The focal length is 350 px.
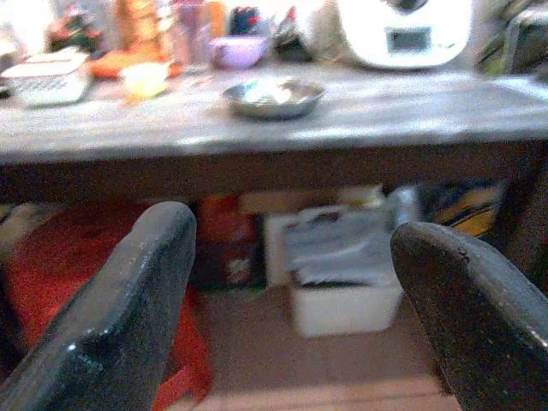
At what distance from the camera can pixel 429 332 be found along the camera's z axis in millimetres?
86

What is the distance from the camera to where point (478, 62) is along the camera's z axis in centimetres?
107.6

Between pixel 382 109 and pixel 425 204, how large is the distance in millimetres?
641

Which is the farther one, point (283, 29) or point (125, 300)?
point (283, 29)

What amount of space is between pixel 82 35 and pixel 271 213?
2.174 ft

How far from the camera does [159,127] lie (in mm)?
492

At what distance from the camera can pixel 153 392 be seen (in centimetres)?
7.4

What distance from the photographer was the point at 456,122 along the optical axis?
0.483m

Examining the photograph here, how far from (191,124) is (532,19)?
866mm

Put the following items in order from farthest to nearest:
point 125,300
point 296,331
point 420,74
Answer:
point 296,331
point 420,74
point 125,300

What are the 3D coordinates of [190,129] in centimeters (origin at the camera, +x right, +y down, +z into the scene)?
(-11.9, -10.3, 48.0)

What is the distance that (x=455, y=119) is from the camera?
0.494 meters

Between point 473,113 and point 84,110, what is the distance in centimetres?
62.2

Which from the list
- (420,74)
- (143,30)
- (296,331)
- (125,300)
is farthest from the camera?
(296,331)

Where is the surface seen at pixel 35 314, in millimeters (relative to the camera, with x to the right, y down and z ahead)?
(-448, 206, 642)

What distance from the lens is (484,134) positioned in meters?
0.461

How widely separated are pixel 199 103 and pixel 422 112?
1.193ft

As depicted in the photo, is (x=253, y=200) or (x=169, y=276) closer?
(x=169, y=276)

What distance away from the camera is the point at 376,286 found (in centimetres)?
91.5

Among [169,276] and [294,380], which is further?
[294,380]

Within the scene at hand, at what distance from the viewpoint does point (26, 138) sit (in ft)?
1.529

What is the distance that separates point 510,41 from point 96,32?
106.4cm

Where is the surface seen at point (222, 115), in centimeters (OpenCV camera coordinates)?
(-8.3, -13.6, 53.1)
